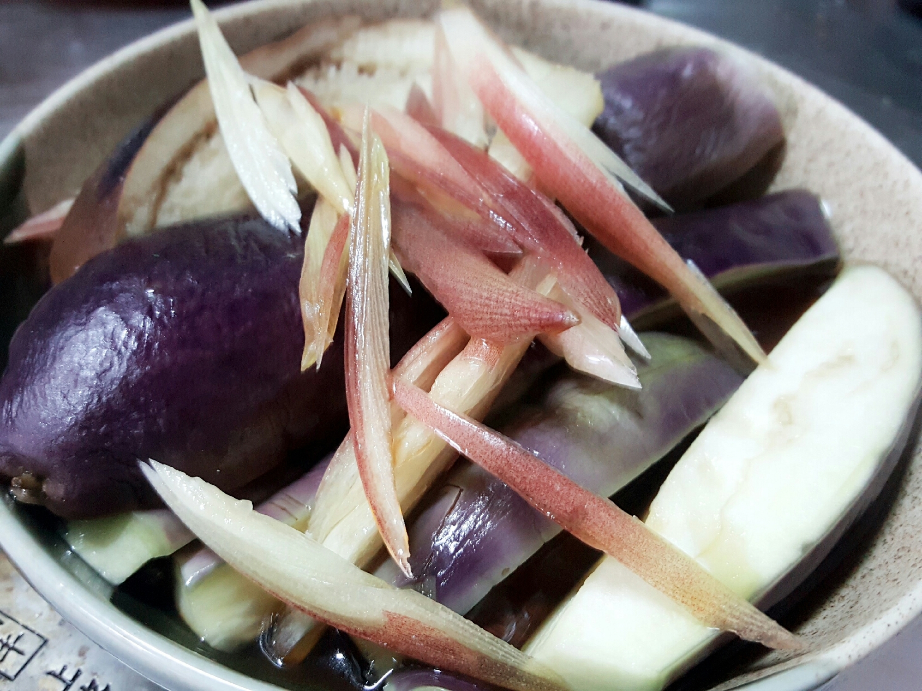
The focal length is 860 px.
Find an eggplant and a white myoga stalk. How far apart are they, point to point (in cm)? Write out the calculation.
Eggplant: at (573, 447), depth ≈ 13.0 cm
White myoga stalk: at (374, 345), depth ≈ 12.3 cm
Offset in the image plane ≈ 3.3 cm
Depth offset = 13.0 − 12.3 = 0.7 cm
Distance = √(offset in the image plane² + depth offset²) = √(3.3² + 0.7²) = 3.4 cm
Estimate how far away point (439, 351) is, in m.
0.129
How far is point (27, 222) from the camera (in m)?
0.163
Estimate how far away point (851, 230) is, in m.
0.174
